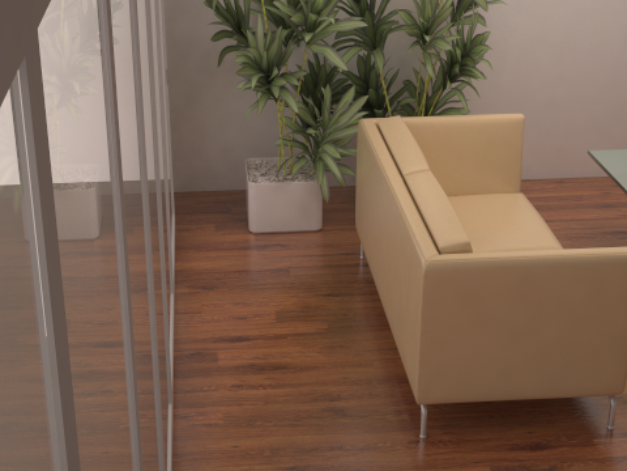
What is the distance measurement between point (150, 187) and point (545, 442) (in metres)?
2.03

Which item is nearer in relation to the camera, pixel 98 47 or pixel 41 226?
pixel 41 226

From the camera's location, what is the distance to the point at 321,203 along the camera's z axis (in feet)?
21.7

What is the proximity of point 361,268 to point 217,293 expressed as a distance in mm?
811

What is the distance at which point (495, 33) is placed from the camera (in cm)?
703

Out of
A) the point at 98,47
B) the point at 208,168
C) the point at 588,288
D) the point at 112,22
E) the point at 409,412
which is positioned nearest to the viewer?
the point at 98,47

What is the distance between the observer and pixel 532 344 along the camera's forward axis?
4595mm

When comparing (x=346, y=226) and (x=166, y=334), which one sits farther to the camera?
(x=346, y=226)

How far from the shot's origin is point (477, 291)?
4474 mm

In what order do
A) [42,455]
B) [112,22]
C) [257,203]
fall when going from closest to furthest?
1. [42,455]
2. [112,22]
3. [257,203]

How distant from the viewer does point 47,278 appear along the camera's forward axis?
1.11 m

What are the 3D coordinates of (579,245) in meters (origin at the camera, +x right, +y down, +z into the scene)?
(1.48, 0.06, 6.50)

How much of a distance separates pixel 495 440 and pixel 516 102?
3.04 metres

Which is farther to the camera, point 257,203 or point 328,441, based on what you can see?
point 257,203

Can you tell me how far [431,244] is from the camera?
455 centimetres

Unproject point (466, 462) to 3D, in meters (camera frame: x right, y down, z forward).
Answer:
(0.60, 0.90, 4.58)

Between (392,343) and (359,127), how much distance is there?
3.92ft

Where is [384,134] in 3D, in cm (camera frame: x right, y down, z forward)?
(35, -50, 573)

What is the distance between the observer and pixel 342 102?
21.0 ft

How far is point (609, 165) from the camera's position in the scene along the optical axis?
605cm

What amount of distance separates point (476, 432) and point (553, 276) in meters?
0.76

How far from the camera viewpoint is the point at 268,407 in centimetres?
493

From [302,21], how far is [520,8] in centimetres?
165
